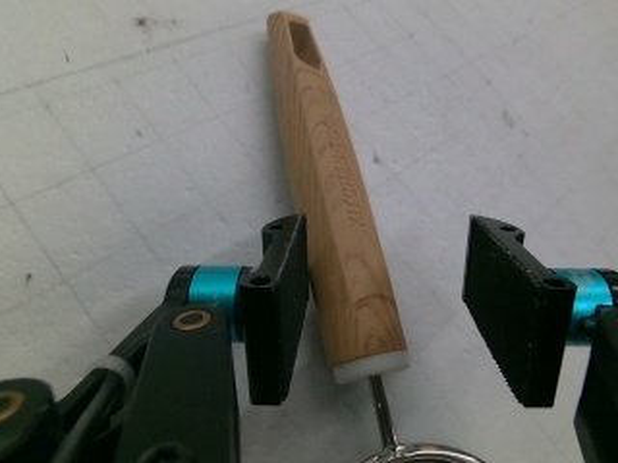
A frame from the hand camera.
range offset the spot at pixel (458,81) behind the thin metal stem at pixel (381,409) = 6.9 centimeters
the spot at pixel (522,53) distance to camera = 20.1 centimeters
viewer distance to the spot at pixel (603,120) = 19.8 centimeters
lens-to-spot at pixel (223,190) distance = 12.4 centimeters
